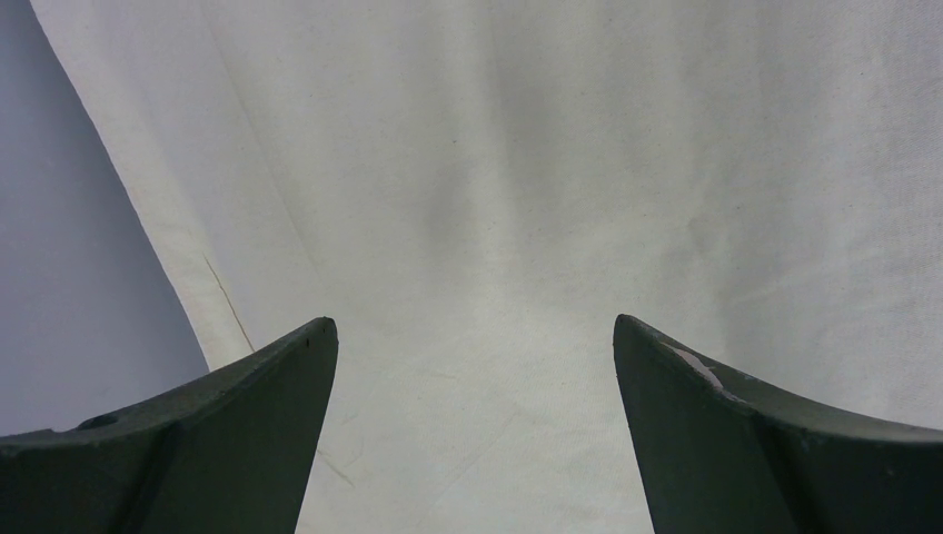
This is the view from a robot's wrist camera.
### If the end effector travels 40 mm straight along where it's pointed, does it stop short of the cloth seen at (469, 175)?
Yes

